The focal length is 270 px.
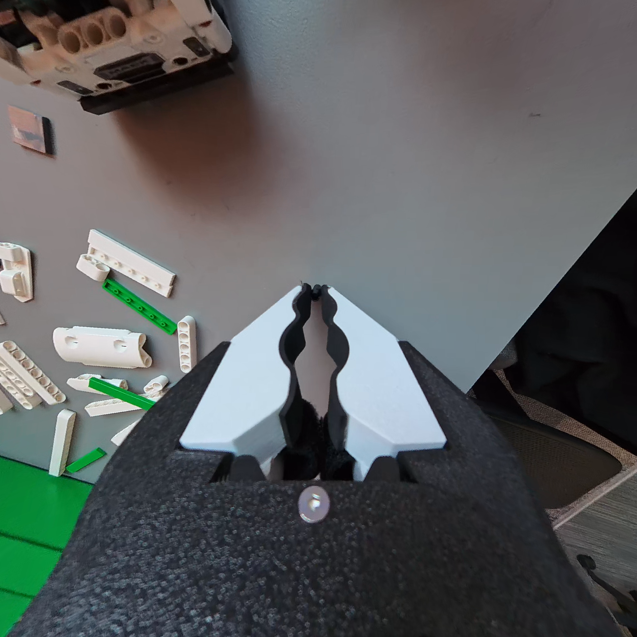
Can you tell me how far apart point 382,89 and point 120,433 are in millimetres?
283

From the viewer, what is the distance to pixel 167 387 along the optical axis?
0.192m

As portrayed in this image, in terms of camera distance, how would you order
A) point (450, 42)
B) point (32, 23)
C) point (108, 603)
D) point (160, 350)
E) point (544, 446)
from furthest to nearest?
point (544, 446), point (160, 350), point (450, 42), point (32, 23), point (108, 603)

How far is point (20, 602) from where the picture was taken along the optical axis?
0.581 ft

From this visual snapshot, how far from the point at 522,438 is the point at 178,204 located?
336 mm

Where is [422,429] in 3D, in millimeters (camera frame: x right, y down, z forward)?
(26, 28, 67)

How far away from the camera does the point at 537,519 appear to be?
5.1 cm

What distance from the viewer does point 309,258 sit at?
0.149 meters

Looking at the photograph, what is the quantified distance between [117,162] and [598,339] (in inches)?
14.59

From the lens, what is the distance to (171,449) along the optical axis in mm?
62

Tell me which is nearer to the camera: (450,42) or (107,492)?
(107,492)

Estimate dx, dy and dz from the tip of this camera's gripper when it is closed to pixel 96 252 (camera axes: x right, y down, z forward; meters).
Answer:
(-0.127, -0.023, 0.000)

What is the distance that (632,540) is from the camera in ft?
4.716

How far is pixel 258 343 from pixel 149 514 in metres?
0.054

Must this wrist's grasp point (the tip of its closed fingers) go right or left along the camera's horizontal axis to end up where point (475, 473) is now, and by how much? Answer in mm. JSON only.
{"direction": "right", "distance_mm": 34}

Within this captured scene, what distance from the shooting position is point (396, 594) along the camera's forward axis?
4.0 centimetres

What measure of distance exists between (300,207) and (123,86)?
3.26 inches

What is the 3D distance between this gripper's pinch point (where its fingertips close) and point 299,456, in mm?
90

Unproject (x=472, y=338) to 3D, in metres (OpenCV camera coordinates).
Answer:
(0.093, 0.012, 0.162)

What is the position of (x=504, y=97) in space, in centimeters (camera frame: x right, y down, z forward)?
(7.9, -9.4, 11.3)

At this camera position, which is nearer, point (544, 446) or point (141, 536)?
point (141, 536)

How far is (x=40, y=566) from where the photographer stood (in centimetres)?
19.4

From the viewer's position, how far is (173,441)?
0.211 feet

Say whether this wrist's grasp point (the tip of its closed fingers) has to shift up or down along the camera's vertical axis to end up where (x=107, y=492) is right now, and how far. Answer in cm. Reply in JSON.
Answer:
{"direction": "down", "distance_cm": 5.0}

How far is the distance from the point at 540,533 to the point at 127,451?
0.284 feet

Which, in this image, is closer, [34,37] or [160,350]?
[34,37]

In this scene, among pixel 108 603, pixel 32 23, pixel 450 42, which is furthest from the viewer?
pixel 450 42
